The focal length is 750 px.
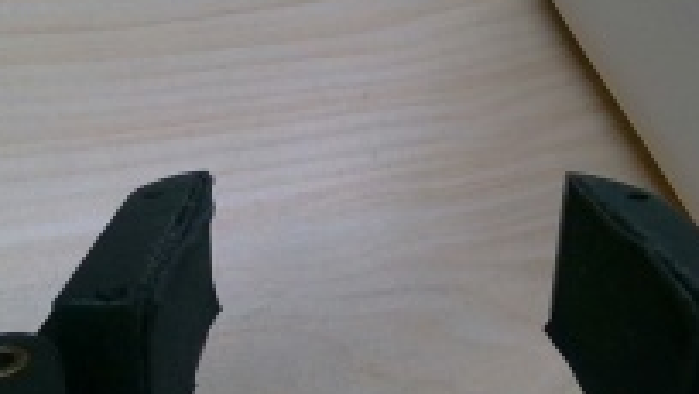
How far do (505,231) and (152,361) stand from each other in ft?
0.435

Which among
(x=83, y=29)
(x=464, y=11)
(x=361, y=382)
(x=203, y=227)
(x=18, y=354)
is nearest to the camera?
(x=18, y=354)

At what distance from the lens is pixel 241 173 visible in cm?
18.5

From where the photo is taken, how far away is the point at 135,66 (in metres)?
0.196

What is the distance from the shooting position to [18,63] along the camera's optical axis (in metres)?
0.189

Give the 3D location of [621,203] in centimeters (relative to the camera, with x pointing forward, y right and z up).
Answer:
(9.3, 3.4, -0.1)

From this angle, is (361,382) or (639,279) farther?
(361,382)

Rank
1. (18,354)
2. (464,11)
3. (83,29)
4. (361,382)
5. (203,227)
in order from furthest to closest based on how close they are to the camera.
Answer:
(464,11) > (83,29) > (361,382) > (203,227) > (18,354)

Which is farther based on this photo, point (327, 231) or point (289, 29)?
point (289, 29)

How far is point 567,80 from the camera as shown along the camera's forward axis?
224 millimetres

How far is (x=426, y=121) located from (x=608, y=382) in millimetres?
122

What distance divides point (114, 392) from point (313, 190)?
4.58 inches

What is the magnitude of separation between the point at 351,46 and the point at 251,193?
0.058m

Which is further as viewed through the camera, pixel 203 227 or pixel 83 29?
pixel 83 29

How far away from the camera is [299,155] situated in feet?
0.628

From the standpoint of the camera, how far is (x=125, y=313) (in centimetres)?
7.1

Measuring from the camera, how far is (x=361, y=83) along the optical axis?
0.207 meters

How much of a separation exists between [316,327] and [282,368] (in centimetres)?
1.3

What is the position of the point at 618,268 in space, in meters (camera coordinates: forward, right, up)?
(0.088, 0.031, -0.008)

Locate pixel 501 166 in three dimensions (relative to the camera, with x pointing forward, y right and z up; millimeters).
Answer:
(202, 41, 8)

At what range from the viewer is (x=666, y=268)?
79 millimetres

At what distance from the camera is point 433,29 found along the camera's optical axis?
0.224m

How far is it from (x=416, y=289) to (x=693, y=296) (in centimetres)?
10.6
